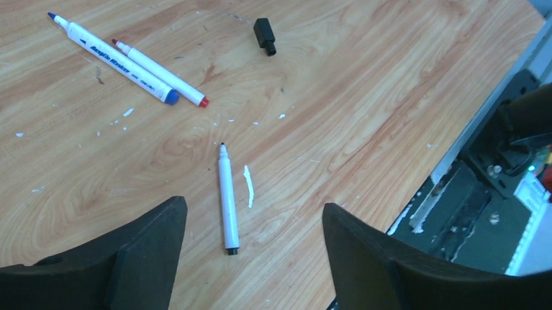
Prompt: From the camera's view, does the blue cap located at (171, 100) add to the count of things on the gripper's left side?
Response: Yes.

Prompt: Where would the blue cap located at (171, 100) land, bottom or top, once the image is given a quarter-turn clockwise?
Response: Top.

